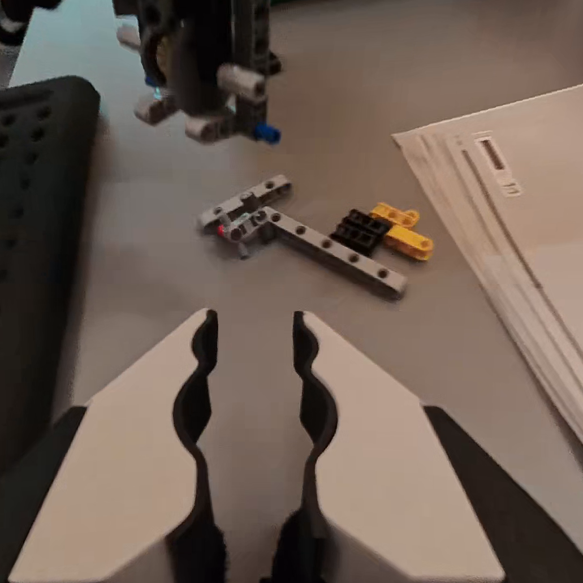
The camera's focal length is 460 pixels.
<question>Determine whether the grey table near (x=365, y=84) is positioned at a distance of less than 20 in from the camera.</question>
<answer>Yep</answer>
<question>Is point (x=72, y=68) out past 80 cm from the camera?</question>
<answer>Nope</answer>
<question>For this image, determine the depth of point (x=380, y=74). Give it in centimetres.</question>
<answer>32.7 cm</answer>
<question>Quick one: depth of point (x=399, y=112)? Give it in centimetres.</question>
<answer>30.2 cm</answer>
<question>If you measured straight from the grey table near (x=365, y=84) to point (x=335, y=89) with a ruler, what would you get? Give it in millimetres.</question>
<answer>19 mm</answer>
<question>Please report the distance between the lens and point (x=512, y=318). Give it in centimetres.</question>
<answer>20.6 cm</answer>
